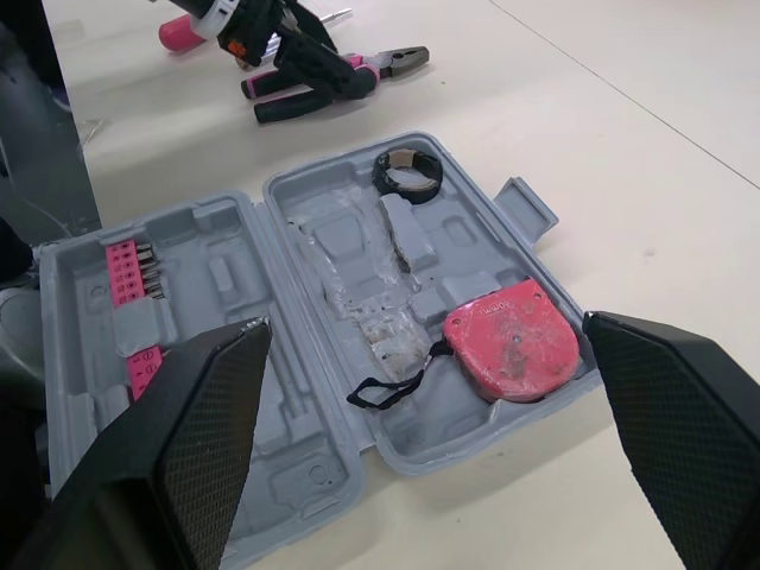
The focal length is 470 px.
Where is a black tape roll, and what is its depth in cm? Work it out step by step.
Pixel: (423, 163)
Edges: (375, 165), (440, 184)
Span in the image = sqrt((440 - 375)**2 + (184 - 165)**2) = 68 px
True span ~ 4.4 cm
Distance from the camera = focal length * true span / span in the image = 470 * 4.4 / 68 = 30.4 cm
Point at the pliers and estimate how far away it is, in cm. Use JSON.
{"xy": [386, 64], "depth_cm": 38.0}
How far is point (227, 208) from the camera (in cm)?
27.9
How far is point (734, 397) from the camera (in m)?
0.062
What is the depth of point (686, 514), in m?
0.070
